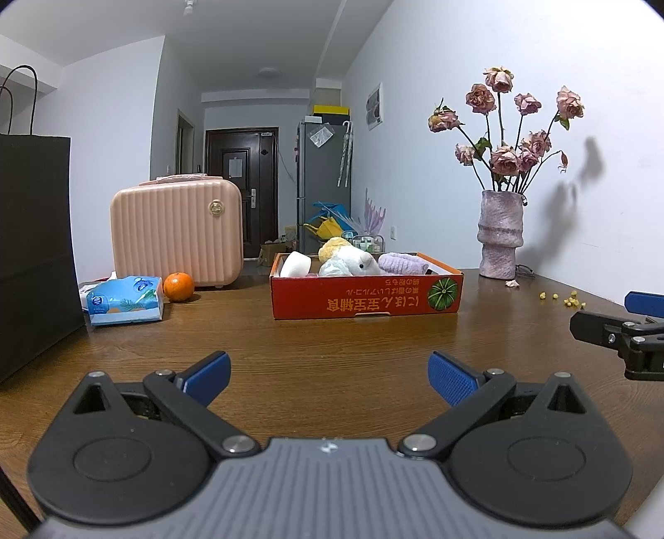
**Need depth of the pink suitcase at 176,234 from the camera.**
60.4 centimetres

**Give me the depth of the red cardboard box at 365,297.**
50.0 centimetres

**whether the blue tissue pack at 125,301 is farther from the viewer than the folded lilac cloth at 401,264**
no

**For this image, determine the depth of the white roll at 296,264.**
53.1 centimetres

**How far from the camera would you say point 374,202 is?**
256.3 centimetres

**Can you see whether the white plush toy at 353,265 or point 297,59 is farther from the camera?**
point 297,59

